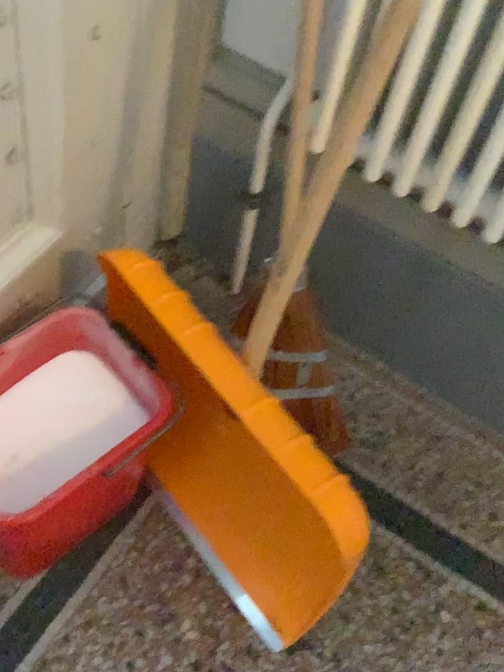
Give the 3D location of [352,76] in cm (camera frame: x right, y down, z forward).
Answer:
(12, -32, 106)

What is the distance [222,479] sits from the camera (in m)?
1.36

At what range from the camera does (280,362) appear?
4.54 ft

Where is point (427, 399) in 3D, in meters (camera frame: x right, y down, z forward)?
(0.31, 0.11, 1.58)

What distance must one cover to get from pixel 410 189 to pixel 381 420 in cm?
42

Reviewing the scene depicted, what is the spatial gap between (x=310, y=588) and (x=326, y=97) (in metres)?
0.67

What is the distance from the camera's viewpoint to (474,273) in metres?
1.37

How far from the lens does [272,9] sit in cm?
131

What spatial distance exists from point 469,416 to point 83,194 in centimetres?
76

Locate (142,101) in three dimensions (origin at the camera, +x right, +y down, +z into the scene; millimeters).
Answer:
(-171, -365, 1357)

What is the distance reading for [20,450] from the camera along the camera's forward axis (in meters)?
1.26

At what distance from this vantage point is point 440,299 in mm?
1446

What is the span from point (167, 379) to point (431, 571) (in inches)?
19.6

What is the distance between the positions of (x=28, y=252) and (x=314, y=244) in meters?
0.50

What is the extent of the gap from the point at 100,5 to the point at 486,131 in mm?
525

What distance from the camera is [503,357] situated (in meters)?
1.46

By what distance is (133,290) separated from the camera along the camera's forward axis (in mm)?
1296

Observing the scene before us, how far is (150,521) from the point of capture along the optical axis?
54.9 inches
